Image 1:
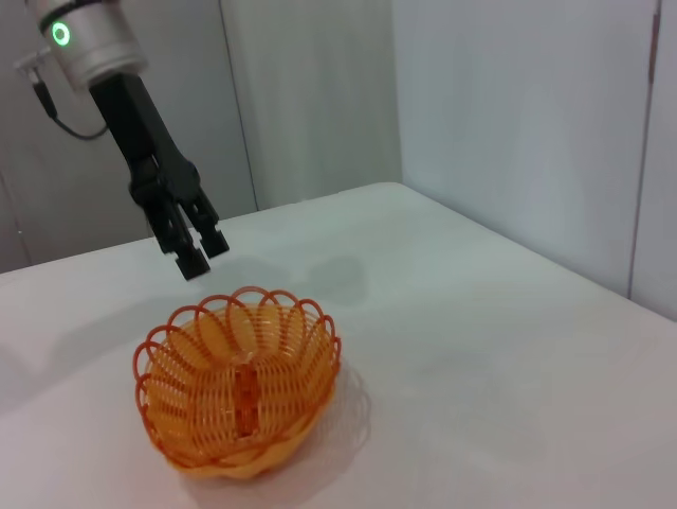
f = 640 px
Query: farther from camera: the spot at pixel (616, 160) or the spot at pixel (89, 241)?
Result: the spot at pixel (89, 241)
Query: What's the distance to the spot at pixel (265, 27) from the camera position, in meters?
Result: ~1.317m
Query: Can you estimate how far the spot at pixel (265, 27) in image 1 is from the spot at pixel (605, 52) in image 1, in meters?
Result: ~0.932m
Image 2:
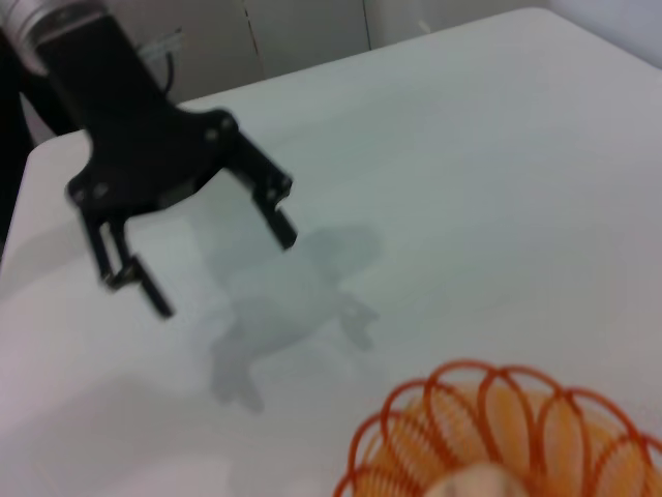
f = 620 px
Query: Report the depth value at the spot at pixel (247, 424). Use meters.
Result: ~0.357m
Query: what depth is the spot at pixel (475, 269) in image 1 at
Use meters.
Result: ~0.640m
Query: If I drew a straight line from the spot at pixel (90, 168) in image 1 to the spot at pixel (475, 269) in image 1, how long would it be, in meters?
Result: ~1.138m
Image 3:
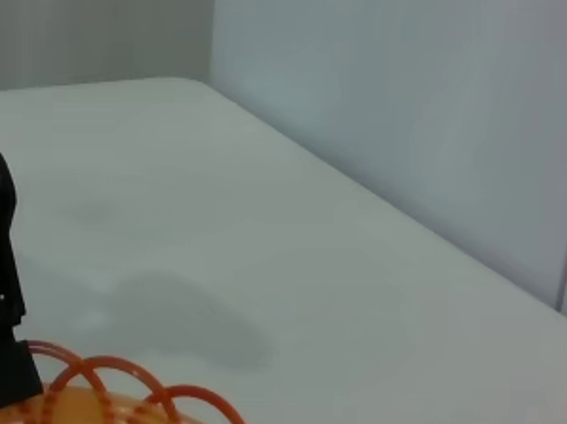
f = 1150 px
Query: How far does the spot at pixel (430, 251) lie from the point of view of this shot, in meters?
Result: ~0.674m
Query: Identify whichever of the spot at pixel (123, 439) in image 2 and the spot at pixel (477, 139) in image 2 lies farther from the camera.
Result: the spot at pixel (477, 139) in image 2
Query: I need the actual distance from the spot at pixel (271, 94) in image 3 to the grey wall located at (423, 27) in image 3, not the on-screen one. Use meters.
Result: ~0.182m
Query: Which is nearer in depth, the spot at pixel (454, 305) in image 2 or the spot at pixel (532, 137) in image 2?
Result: the spot at pixel (454, 305) in image 2
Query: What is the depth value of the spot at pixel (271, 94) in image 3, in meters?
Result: ~0.842m
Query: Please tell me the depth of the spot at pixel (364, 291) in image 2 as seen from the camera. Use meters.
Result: ~0.426m
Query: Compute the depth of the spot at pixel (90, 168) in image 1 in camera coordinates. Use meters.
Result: ~1.494m
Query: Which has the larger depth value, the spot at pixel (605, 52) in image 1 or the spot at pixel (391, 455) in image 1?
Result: the spot at pixel (605, 52) in image 1
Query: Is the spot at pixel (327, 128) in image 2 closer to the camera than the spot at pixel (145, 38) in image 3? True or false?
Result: true
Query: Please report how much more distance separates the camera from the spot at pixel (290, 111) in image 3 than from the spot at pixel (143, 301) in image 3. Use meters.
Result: ~0.242m
